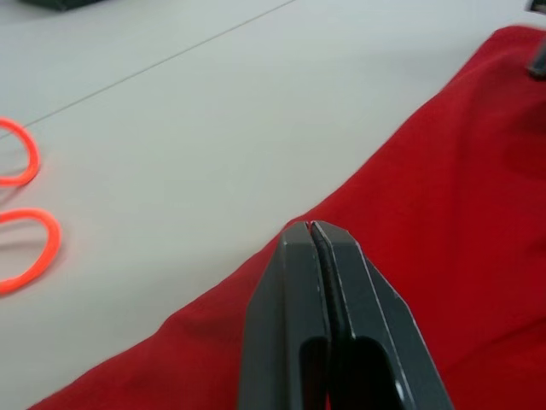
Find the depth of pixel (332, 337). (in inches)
~2.3 in.
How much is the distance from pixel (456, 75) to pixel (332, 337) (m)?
~0.238 m.
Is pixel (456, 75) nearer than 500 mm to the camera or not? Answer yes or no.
Yes.
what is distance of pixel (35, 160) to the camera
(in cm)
~20.1 cm.
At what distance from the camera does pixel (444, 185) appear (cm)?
~14.4 cm.
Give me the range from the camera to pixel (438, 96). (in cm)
~19.5 cm.
